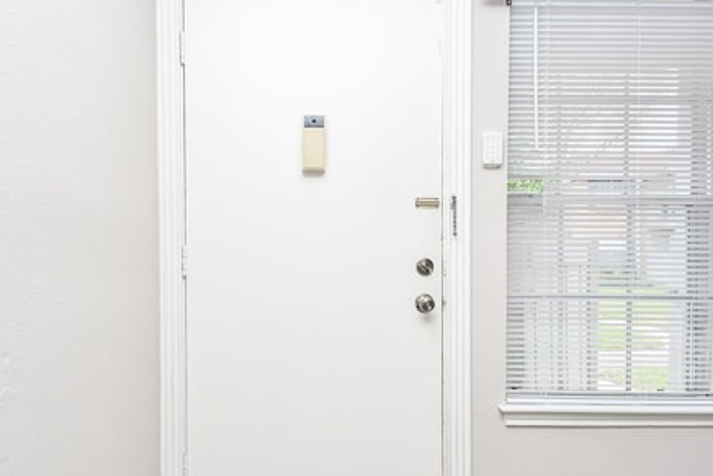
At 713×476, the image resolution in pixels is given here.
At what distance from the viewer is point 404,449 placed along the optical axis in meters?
1.75

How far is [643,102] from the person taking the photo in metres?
1.88

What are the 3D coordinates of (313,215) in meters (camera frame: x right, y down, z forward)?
(-0.16, -0.08, 1.75)

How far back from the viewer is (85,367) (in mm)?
1098

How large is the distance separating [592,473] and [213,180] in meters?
1.71

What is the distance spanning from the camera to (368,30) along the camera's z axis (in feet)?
5.84

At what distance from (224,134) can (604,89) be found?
4.49 ft

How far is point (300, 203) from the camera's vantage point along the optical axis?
1750mm

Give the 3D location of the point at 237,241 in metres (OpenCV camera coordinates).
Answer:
(-0.43, 0.01, 1.73)

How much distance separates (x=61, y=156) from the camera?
39.4 inches

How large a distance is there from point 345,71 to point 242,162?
1.61 feet

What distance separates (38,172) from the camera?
35.9 inches

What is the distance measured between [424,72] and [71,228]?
128 centimetres

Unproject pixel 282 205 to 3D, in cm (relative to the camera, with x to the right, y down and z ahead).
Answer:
(-27, -12, 174)

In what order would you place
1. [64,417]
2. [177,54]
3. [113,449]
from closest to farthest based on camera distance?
[64,417] < [113,449] < [177,54]

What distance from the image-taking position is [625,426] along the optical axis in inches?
71.9

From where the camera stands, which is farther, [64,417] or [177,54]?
[177,54]

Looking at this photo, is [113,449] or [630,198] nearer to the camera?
[113,449]

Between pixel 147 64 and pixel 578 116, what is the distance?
151 cm

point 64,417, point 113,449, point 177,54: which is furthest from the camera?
point 177,54

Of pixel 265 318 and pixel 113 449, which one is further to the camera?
pixel 265 318

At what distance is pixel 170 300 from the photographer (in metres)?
1.69

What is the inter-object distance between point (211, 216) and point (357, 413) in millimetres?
870
